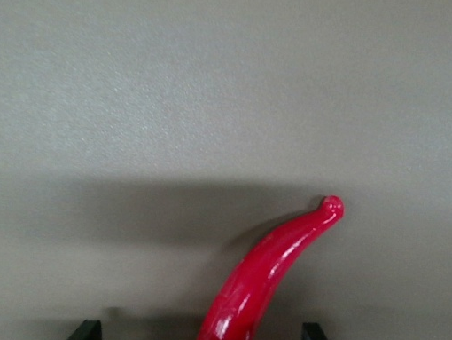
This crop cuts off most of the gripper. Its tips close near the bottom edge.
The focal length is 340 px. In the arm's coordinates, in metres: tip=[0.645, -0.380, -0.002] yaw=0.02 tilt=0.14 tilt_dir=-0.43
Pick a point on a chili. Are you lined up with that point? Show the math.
Chili: at (248, 302)
Spot straight below the gripper: (202, 329)
Gap right in the picture ≈ 0.019 m
Gap up in the picture ≈ 0.020 m
Picture right, in the arm's axes = (cos(yaw), sin(yaw)) = (cos(0.02), sin(0.02)) = (1.000, 0.020)
Picture up, in the arm's axes = (-sin(yaw), cos(yaw)) = (-0.020, 1.000)
Move = gap right × picture right + gap up × picture up = 0.019 × (1.000, 0.020) + 0.020 × (-0.020, 1.000) = (0.019, 0.020) m
Target = tip + move = (0.645, -0.380) + (0.019, 0.020) = (0.664, -0.360) m
Length of the move = √(0.019² + 0.020²) = 0.028 m
Lined up (within 0.02 m)? 0.028 ≥ 0.02, so no
